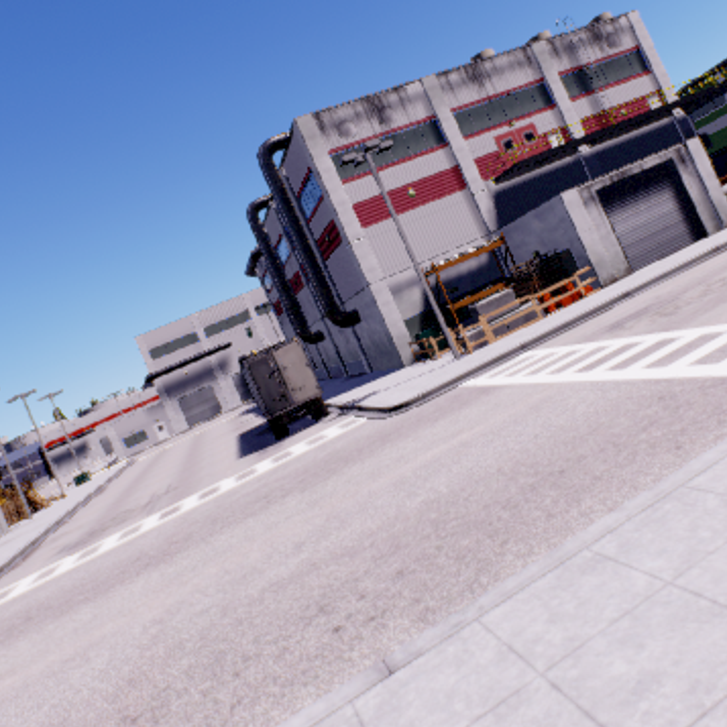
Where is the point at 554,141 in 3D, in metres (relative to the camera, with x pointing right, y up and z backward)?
(11.95, 13.83, -38.33)

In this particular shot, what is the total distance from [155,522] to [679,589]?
21.0 meters

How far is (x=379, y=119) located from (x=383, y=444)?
940 inches

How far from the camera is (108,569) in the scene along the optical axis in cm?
1915

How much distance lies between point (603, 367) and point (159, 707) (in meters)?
11.2

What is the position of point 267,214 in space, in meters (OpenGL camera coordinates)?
(-7.93, 12.72, -54.50)

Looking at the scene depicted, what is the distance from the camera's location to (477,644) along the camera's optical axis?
5960 mm

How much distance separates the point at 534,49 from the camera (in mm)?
38114

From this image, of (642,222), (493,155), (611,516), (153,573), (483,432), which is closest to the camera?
(611,516)

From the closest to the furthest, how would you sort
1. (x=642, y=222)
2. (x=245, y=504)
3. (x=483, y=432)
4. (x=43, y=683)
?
(x=43, y=683) < (x=483, y=432) < (x=245, y=504) < (x=642, y=222)

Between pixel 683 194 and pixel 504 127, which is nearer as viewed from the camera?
pixel 683 194

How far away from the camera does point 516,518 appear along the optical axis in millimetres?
8985

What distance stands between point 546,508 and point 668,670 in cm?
434

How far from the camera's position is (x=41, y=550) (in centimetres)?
3088

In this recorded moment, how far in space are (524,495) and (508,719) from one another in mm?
4996

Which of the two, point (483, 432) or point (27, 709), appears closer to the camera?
point (27, 709)

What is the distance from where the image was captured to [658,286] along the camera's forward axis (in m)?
24.2

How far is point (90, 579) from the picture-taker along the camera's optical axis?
18.9 m

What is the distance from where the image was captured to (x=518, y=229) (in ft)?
112

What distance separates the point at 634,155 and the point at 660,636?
4097 centimetres

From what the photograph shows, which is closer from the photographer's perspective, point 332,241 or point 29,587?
point 29,587

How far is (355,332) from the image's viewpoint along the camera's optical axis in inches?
1699

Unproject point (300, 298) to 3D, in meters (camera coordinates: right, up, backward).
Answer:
(-5.32, 5.90, -56.91)
